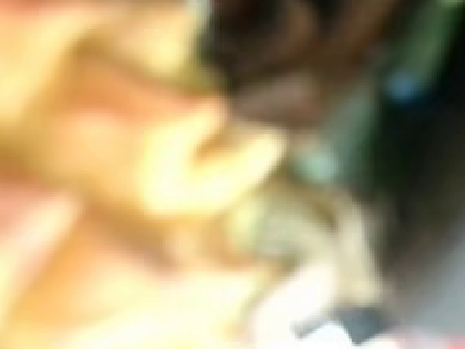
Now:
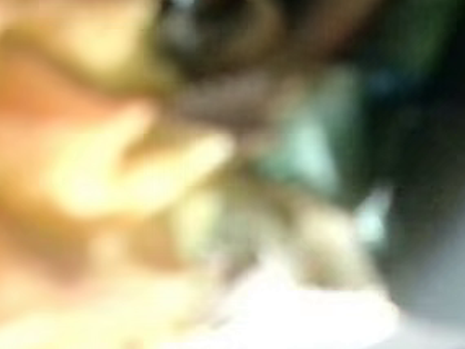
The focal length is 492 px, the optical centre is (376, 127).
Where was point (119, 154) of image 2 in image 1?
moved
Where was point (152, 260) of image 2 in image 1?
moved
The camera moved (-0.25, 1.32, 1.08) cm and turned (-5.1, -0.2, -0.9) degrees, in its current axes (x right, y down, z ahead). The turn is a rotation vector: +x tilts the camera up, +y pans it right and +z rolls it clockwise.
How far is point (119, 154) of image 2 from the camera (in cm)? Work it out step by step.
Match in image 1: it moved, so can't triangulate
Estimated depth ~ 6.5 cm
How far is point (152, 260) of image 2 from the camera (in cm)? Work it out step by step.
Match in image 1: it moved, so can't triangulate
Estimated depth ~ 6.9 cm
